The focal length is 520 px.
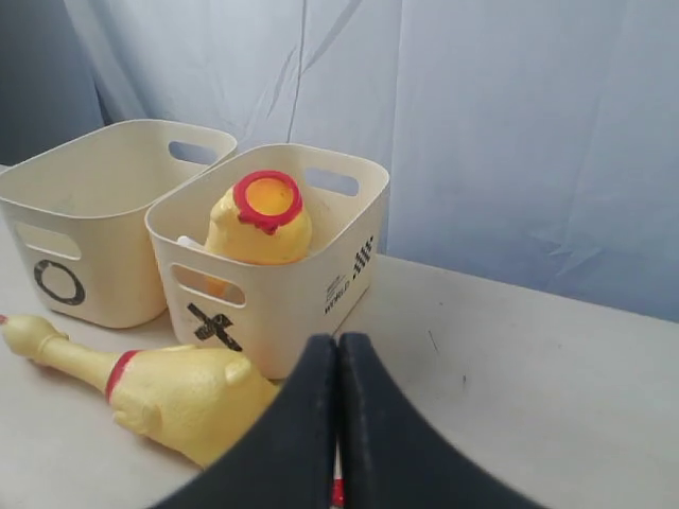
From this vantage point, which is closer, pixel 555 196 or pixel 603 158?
pixel 603 158

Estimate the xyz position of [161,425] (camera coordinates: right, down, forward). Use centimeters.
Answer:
(-13.5, 14.8, 40.4)

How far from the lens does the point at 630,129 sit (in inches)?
23.88

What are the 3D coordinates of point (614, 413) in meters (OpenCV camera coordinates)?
(0.248, 0.162, 0.473)

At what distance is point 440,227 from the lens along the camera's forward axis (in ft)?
2.55

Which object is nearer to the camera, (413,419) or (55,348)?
(413,419)

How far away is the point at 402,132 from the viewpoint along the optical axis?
2.391ft

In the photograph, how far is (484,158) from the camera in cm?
69.8

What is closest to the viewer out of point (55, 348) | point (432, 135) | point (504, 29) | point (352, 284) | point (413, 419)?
point (413, 419)

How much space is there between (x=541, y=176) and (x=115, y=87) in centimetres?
81.8

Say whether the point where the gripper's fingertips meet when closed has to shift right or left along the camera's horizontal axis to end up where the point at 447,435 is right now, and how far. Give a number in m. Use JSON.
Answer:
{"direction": "right", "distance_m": 0.094}

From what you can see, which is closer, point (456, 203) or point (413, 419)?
point (413, 419)

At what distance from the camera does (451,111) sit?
2.251ft

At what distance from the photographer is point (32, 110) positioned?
118.7 centimetres

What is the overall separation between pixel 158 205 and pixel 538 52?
1.488ft

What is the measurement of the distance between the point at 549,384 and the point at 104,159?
56.9 centimetres

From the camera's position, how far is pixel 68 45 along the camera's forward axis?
1.05 meters

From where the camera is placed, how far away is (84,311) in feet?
1.77

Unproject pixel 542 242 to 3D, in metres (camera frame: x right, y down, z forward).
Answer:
(0.281, 0.014, 0.721)

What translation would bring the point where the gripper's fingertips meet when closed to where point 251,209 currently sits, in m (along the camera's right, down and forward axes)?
(-0.060, -0.048, 0.246)

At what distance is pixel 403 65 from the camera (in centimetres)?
68.2

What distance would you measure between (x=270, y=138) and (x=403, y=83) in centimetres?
24.4

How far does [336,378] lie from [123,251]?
0.44 metres

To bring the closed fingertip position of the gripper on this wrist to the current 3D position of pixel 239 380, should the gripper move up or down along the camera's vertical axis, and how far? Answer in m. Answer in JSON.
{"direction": "down", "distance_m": 0.081}

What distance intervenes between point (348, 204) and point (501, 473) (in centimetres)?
32.6

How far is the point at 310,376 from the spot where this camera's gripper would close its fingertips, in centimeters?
2.7

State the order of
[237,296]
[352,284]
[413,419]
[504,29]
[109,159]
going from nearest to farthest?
1. [413,419]
2. [237,296]
3. [352,284]
4. [504,29]
5. [109,159]
